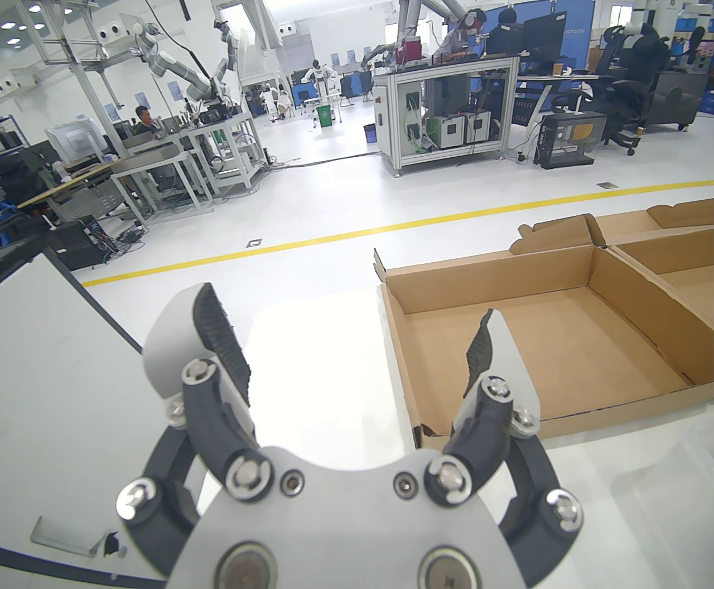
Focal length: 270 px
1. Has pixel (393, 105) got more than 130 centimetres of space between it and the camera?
Yes.
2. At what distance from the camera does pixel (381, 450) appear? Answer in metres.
0.283 metres, roughly.
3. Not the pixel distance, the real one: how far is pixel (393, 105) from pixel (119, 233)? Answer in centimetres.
They're about 336.5 centimetres apart.
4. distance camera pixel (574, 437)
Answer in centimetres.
The camera is 25.0 centimetres from pixel (574, 437).
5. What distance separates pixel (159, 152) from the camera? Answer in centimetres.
286.0 centimetres or so.
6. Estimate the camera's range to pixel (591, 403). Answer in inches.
10.5 inches or so.
